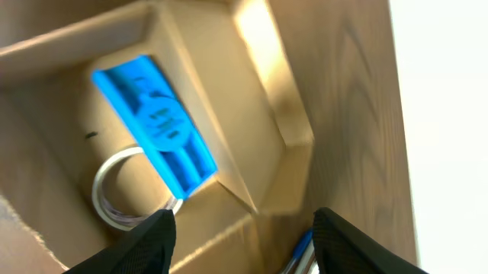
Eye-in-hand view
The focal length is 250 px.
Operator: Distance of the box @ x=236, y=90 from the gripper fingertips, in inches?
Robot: Something like 7.1 inches.
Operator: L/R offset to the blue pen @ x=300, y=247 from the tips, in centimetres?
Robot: Something like 8.9 centimetres right.
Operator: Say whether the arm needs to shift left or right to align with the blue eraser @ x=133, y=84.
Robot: My answer: left.
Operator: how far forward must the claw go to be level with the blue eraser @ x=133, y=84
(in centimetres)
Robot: 16.0 centimetres ahead.
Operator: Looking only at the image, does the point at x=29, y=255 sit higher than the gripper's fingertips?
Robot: No.
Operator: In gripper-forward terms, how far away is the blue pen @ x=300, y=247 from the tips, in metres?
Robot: Something like 0.201 metres.
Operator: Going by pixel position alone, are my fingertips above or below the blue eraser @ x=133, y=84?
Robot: The fingertips appear below the blue eraser @ x=133, y=84 in the frame.
